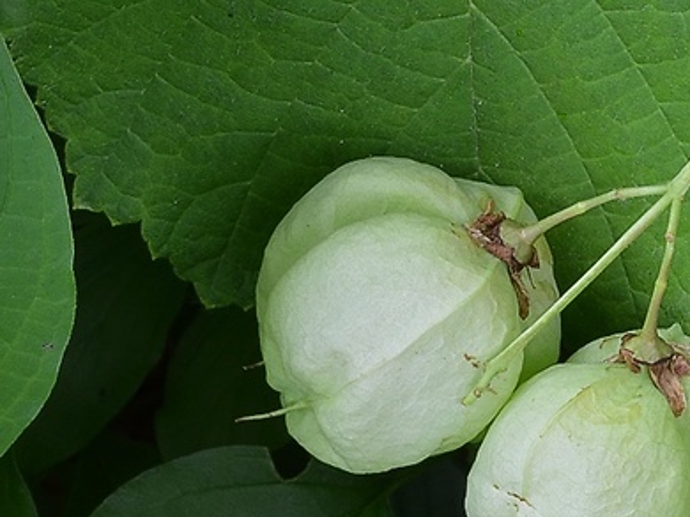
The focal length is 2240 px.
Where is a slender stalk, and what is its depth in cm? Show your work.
Location: (567, 298)
Opposite edges: (462, 401), (669, 195)
Size in the image = √((669 - 462)² + (401 - 195)²) = 292 px
Real size ≈ 2.8 cm
Distance = focal length · real size / size in the image = 2240 · 2.8 / 292 = 21.5 cm
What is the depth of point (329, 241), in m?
0.226
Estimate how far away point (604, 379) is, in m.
0.219
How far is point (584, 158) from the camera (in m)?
0.238
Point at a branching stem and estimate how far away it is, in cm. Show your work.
Location: (584, 208)
Opposite edges: (517, 234), (664, 186)
Size in the image = √((664 - 517)² + (234 - 186)²) = 155 px
Real size ≈ 1.6 cm
Distance = focal length · real size / size in the image = 2240 · 1.6 / 155 = 23.1 cm
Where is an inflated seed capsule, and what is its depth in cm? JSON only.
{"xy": [621, 494], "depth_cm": 21.6}
